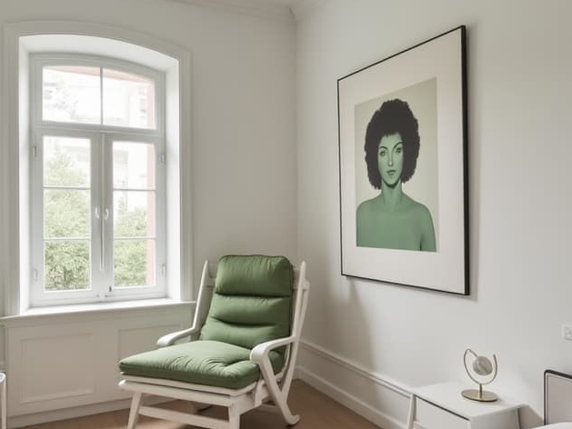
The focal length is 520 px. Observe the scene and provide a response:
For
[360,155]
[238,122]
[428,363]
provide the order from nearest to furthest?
[428,363], [360,155], [238,122]

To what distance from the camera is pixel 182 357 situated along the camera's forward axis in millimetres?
2867

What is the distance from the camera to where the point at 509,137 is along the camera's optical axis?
7.60 ft

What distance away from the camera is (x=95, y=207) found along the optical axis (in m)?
3.66

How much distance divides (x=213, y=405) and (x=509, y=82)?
2536 millimetres

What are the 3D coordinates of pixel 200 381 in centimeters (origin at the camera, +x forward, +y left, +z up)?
(273, 45, -88)

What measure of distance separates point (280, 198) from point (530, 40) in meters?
2.22

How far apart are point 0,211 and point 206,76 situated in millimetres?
1653

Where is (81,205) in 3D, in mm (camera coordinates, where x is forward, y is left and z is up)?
(3630, 1424, 57)

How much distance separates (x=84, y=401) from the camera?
3.31 metres

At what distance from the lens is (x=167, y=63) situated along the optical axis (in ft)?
12.4

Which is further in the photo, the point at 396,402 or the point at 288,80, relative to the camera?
the point at 288,80

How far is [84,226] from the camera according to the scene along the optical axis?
3631 millimetres

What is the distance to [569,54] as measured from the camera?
81.1 inches

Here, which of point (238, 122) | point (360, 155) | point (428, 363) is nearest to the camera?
point (428, 363)

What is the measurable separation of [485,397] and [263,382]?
4.02ft

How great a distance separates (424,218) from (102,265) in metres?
2.23

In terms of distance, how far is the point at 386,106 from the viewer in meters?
3.04

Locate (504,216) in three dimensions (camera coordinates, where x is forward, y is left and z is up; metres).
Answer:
(2.34, -0.99, -0.01)

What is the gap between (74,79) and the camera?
368 cm

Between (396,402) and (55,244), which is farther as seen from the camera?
(55,244)

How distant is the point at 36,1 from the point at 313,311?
278 centimetres
